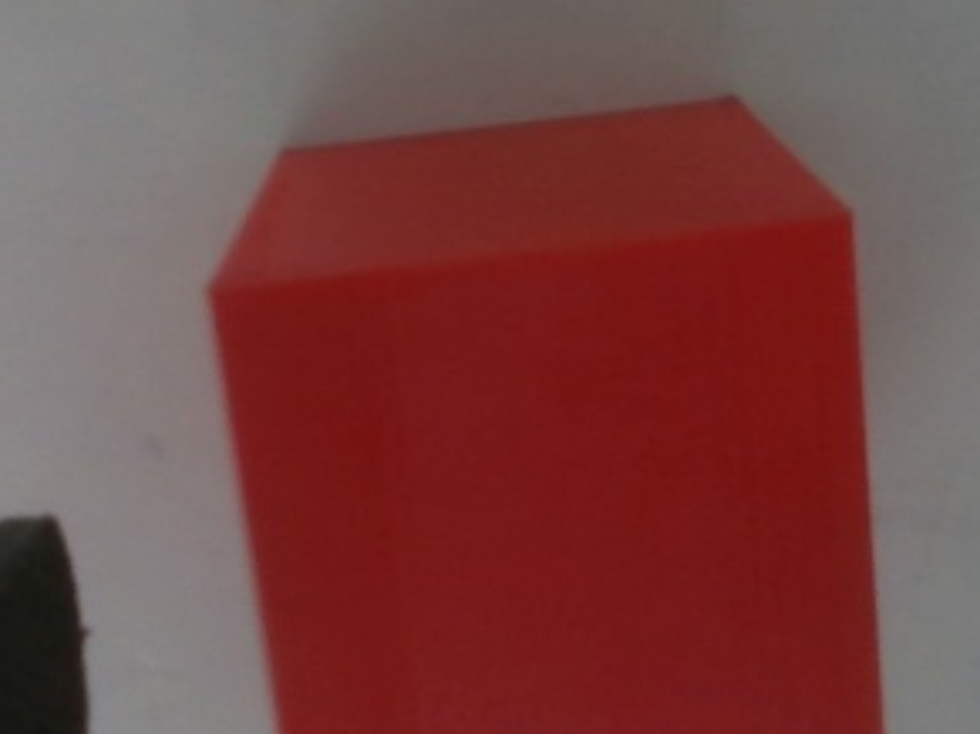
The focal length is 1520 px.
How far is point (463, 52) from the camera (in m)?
0.159
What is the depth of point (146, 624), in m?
0.176
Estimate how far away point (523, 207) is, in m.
0.132
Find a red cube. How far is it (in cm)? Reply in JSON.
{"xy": [550, 459], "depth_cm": 12.2}
